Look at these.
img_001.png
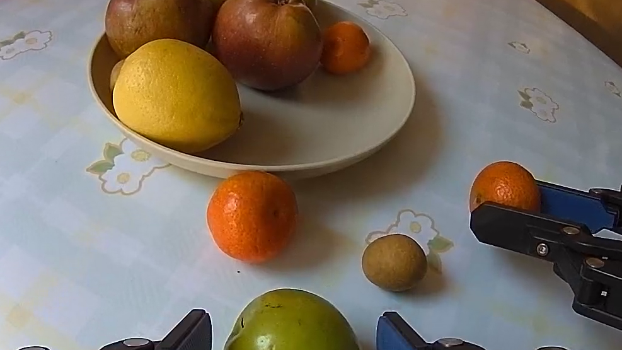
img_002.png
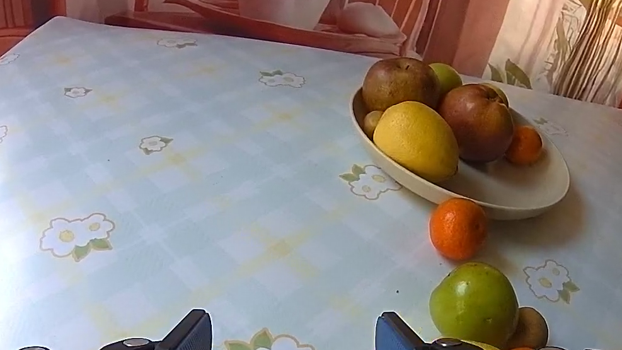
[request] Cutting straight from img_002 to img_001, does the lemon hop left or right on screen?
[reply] left
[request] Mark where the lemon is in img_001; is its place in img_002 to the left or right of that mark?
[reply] right
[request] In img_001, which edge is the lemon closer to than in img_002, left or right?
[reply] left
